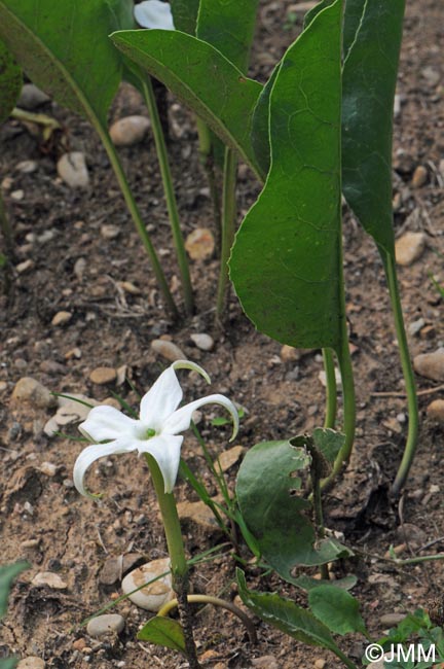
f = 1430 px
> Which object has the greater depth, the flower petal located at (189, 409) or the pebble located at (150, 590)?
The pebble
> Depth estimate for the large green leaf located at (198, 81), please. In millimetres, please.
466 millimetres
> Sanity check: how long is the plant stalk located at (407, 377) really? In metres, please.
0.09 metres
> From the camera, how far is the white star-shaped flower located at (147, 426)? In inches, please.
16 inches
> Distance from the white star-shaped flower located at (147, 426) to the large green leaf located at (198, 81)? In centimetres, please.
12 centimetres
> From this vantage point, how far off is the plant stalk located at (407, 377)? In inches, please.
20 inches
